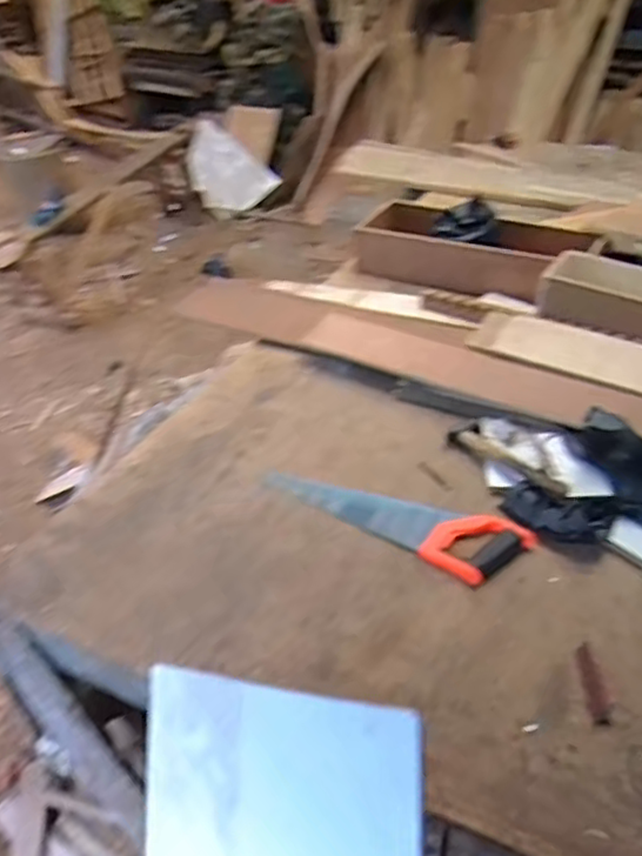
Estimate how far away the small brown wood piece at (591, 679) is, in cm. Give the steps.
Endpoints: (583, 642), (604, 726)
True size ≈ 10.5 cm
Size in the image = √((604 − 583)² + (726 − 642)²) = 87 px
Focal length ≈ 710 px
Distance = focal length × true size / size in the image = 710 × 10.5 / 87 = 85.7 cm
